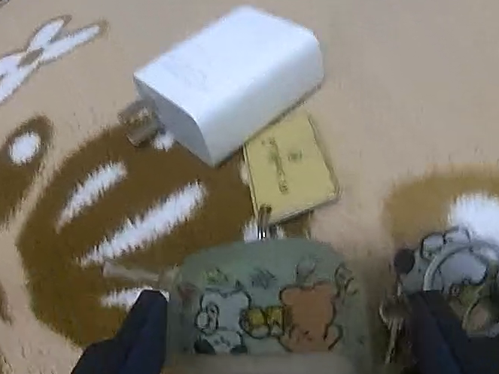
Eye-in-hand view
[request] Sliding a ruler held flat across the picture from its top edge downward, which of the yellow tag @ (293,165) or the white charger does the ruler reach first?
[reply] the white charger
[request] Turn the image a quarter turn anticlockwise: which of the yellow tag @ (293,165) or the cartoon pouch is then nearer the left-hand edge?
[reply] the yellow tag
